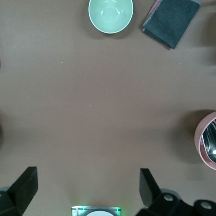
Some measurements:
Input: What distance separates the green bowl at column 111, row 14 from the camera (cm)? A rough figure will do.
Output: 51 cm
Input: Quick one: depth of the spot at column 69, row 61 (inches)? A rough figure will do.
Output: 22 in
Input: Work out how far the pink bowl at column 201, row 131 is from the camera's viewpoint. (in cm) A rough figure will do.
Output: 53 cm
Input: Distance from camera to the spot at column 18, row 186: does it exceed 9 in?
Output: no
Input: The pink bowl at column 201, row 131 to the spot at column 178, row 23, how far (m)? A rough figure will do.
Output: 0.33 m
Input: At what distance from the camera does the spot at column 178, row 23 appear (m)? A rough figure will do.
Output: 0.52 m
